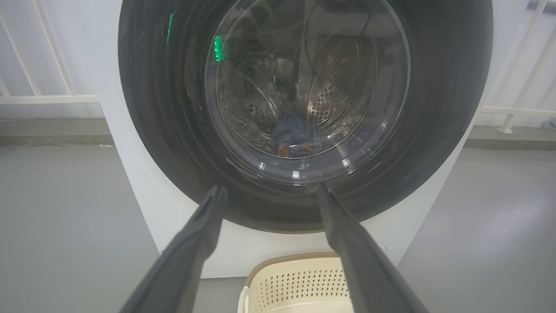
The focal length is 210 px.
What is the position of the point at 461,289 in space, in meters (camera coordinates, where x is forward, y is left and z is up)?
(0.591, -0.532, -0.355)

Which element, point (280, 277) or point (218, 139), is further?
point (280, 277)

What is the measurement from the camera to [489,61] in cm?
27.6

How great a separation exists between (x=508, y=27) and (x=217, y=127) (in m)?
0.43

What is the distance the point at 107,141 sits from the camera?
1017 millimetres

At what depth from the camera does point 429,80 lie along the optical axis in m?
0.31

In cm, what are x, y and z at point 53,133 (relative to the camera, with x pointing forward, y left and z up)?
(98.8, 109.5, 16.6)

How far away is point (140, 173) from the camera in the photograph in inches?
15.25

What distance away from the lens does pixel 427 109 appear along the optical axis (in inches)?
12.84

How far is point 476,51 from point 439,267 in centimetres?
65.4

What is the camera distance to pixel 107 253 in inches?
21.88

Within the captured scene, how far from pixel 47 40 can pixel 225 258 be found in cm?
123.0

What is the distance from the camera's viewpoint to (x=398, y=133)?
356 mm

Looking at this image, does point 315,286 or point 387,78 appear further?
point 315,286

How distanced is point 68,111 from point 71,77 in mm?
225

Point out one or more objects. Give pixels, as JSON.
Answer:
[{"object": "steel drum", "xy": [330, 98]}]

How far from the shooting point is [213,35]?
11.11 inches

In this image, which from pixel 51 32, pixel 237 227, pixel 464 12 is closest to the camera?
pixel 464 12
